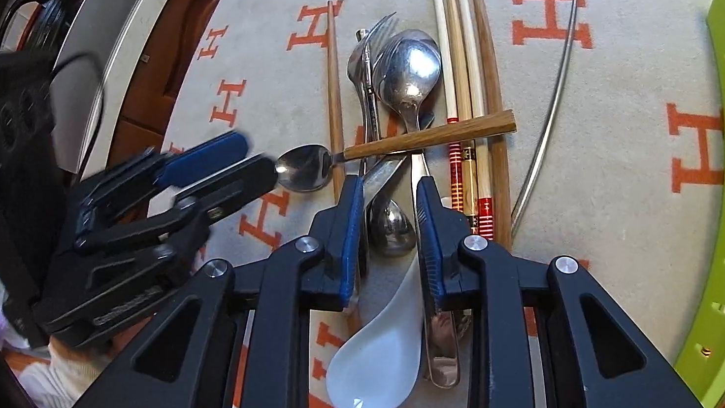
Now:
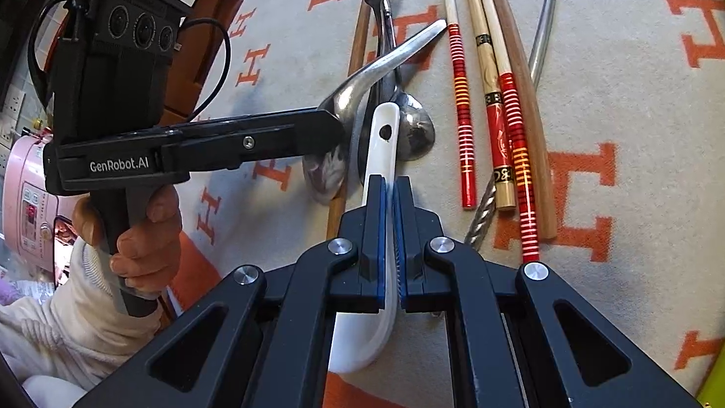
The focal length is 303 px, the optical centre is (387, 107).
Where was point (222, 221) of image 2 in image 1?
hidden
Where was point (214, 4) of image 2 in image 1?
[184, 5]
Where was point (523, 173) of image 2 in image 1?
hidden
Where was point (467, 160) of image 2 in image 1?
hidden
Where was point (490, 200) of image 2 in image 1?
hidden
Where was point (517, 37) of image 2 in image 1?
[517, 144]
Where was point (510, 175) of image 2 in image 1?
hidden
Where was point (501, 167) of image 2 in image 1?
hidden
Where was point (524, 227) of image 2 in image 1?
hidden
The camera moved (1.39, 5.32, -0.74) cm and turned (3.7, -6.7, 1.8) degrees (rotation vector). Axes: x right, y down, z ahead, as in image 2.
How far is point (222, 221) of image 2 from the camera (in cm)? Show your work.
Same point in image 1: hidden, so can't triangulate
Depth by eye ≈ 19.6 cm
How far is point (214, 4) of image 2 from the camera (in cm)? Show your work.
Same point in image 1: (184, 5)
Lens distortion: too large to triangulate
Depth by eye ≈ 40.5 cm
